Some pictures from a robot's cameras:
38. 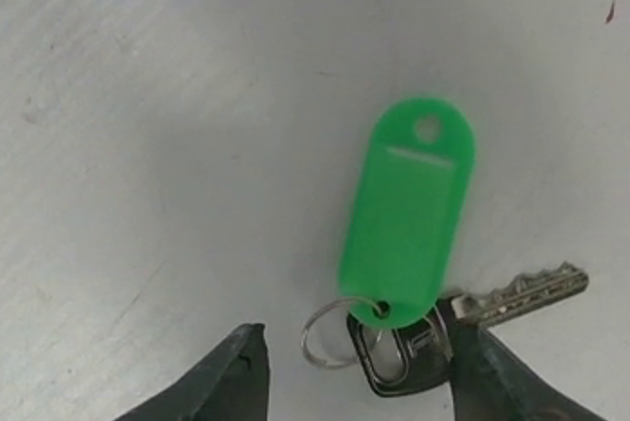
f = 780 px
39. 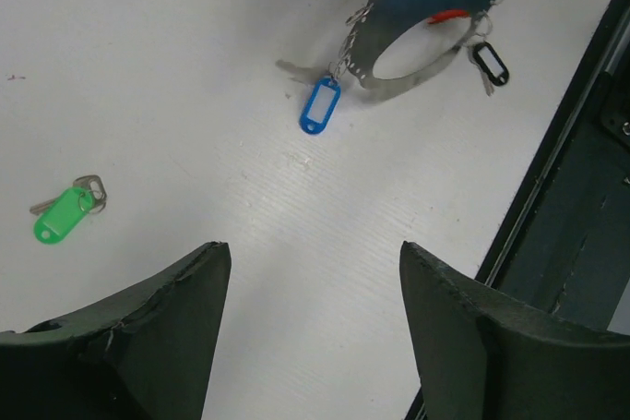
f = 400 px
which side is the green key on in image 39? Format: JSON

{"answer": "left"}

